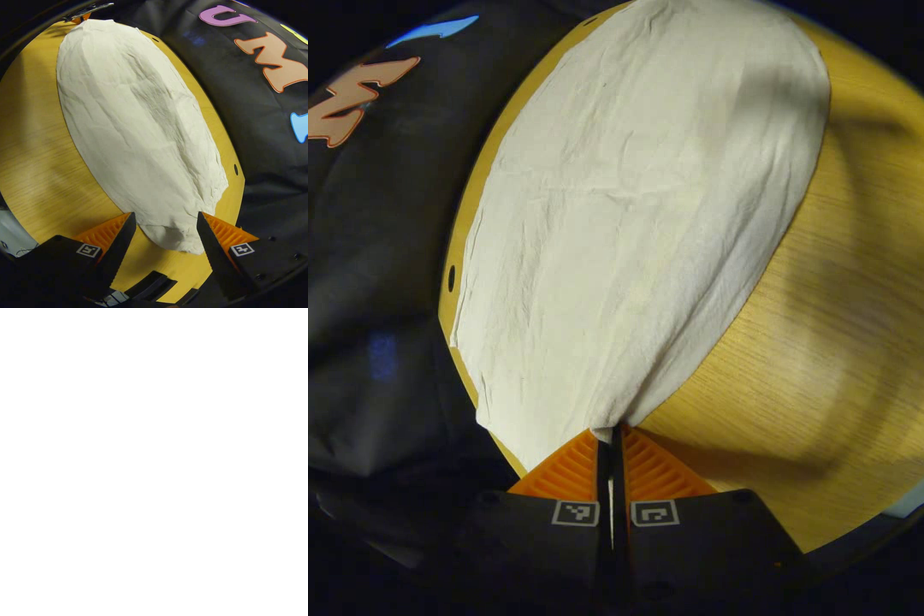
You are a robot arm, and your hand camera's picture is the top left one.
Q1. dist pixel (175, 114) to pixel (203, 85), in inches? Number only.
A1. 22

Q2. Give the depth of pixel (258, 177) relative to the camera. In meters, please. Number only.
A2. 0.61

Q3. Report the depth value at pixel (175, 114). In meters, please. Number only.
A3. 0.21

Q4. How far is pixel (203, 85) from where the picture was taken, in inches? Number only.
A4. 24

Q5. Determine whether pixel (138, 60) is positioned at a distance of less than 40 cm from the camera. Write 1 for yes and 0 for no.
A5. 1

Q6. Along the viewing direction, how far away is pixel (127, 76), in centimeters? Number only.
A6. 18

